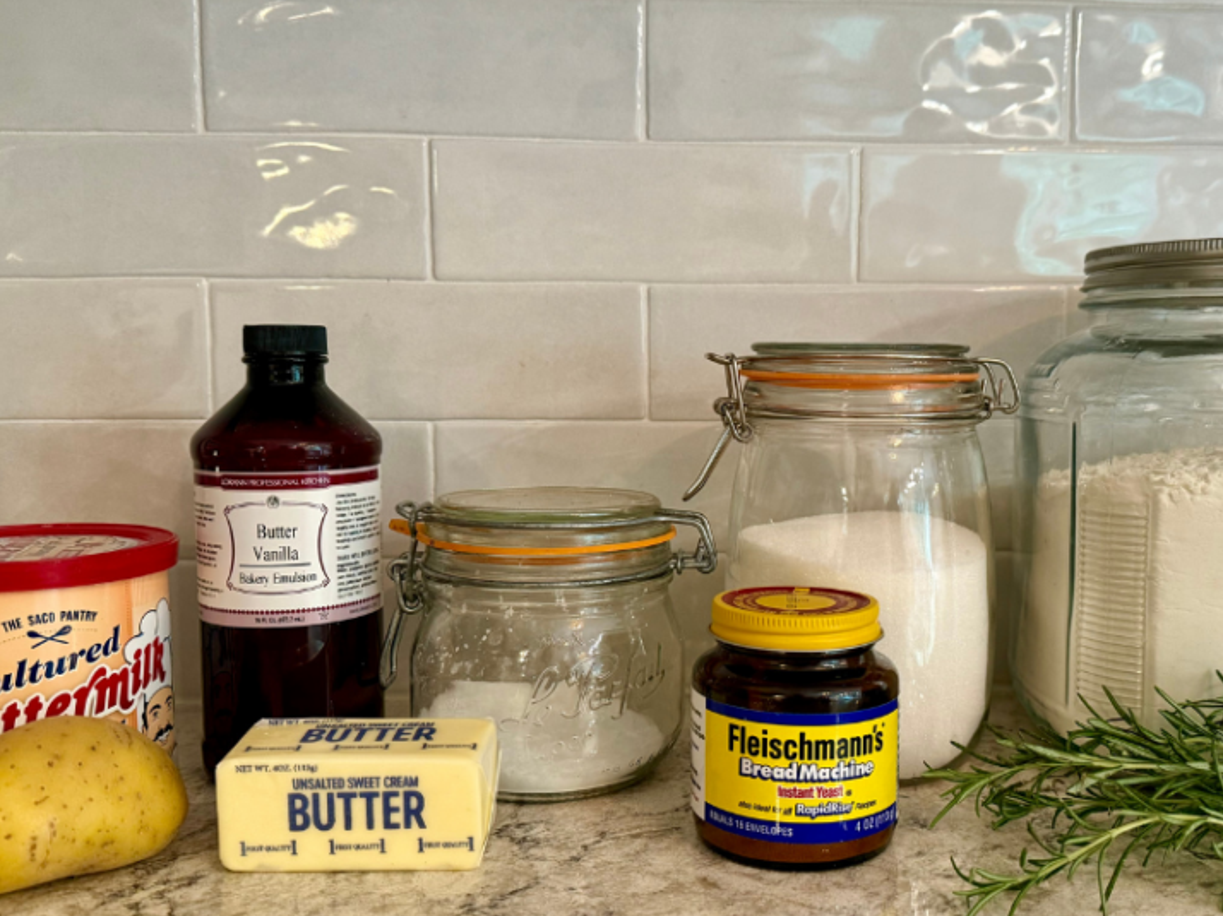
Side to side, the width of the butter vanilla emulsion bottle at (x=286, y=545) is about 0.065 m.
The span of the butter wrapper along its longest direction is 0.091 m.
